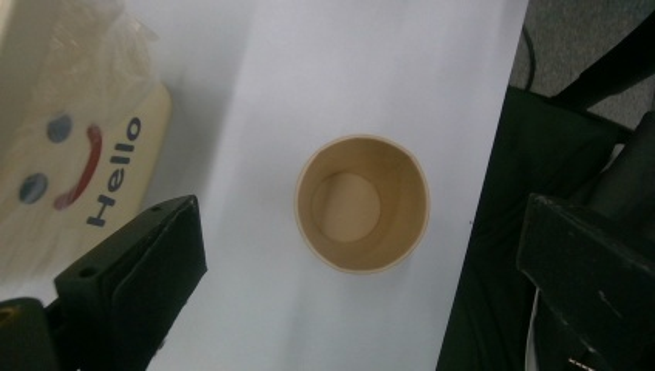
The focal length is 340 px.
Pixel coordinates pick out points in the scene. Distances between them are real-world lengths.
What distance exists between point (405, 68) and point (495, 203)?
0.188 metres

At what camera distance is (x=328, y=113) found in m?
0.260

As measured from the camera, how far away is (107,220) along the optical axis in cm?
20.4

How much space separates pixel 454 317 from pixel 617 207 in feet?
0.580

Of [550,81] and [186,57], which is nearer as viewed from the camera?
[186,57]

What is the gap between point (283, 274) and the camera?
0.811 feet

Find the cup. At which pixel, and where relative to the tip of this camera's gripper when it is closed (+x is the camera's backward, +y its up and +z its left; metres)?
(360, 203), offset (-0.143, -0.007, -0.016)

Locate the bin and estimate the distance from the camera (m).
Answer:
(70, 139), 0.150 m

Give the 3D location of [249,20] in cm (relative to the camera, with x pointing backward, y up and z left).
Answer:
(-26.1, 12.9, 6.0)

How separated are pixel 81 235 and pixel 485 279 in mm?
358

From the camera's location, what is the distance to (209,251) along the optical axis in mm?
244

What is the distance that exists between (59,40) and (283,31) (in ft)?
0.543

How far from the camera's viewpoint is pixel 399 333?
0.823ft

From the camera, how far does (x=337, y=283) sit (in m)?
0.250

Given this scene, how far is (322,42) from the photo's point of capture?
0.867 feet

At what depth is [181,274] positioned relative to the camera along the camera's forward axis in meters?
0.081

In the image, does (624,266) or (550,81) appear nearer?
(624,266)

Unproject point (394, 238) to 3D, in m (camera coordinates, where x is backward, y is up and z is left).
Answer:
(-0.203, -0.033, -0.042)

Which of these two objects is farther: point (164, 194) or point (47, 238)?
point (164, 194)
